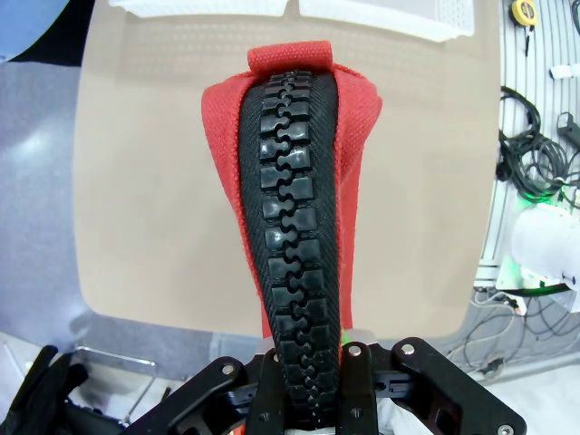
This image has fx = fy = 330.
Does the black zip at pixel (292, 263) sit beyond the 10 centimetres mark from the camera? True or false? false
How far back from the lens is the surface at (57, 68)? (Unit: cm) 114.7
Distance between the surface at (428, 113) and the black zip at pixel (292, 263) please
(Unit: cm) 39.4
